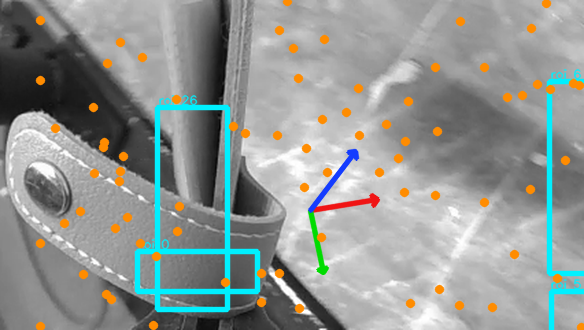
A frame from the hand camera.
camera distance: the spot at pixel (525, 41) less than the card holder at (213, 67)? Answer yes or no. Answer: No
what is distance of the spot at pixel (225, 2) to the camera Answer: About 103 mm
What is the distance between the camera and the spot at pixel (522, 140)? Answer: About 281 mm
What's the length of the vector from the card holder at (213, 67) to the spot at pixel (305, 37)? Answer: About 255 mm
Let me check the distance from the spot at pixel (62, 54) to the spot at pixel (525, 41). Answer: About 353 mm
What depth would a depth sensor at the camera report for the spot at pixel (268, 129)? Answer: About 365 mm
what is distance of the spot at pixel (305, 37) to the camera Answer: About 350 mm
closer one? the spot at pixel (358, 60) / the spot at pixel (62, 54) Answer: The spot at pixel (358, 60)
